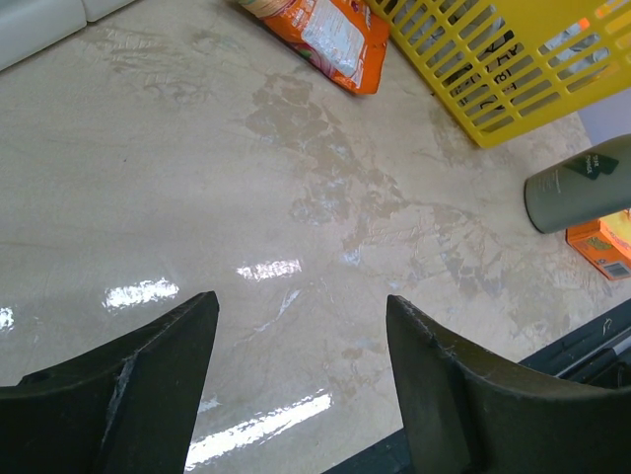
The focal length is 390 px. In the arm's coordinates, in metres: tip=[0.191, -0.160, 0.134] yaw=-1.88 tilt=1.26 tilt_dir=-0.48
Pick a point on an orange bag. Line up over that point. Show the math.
Orange bag: pixel (338, 35)
Going straight down, the gripper lands at: (219, 340)
Offset right in the image ≈ 0.076 m
Offset up in the image ≈ 0.281 m
Image right, in the arm's axes = (cos(yaw), sin(yaw)) = (cos(-1.88), sin(-1.88)) = (-0.304, -0.953)
Image up, in the arm's axes = (-sin(yaw), cos(yaw)) = (0.953, -0.304)
Move = offset right × image right + offset up × image up = 0.076 × (-0.304, -0.953) + 0.281 × (0.953, -0.304) = (0.245, -0.158) m
Goal = tip + move = (0.191, -0.160) + (0.245, -0.158) = (0.436, -0.318) m
Distance to move = √(0.245² + (-0.158)²) = 0.292 m
Lined up already (within 0.02 m)? 0.292 ≥ 0.02, so no
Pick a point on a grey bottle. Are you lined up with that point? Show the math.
Grey bottle: pixel (586, 188)
Going straight down, the gripper lands at: (219, 340)
Offset right in the image ≈ 0.366 m
Offset up in the image ≈ 0.175 m
Image right, in the arm's axes = (cos(yaw), sin(yaw)) = (cos(-1.88), sin(-1.88)) = (-0.304, -0.953)
Image up, in the arm's axes = (-sin(yaw), cos(yaw)) = (0.953, -0.304)
Move = offset right × image right + offset up × image up = 0.366 × (-0.304, -0.953) + 0.175 × (0.953, -0.304) = (0.056, -0.402) m
Goal = tip + move = (0.191, -0.160) + (0.056, -0.402) = (0.247, -0.562) m
Distance to move = √(0.056² + (-0.402)²) = 0.406 m
Lined up (within 0.02 m)? 0.406 ≥ 0.02, so no
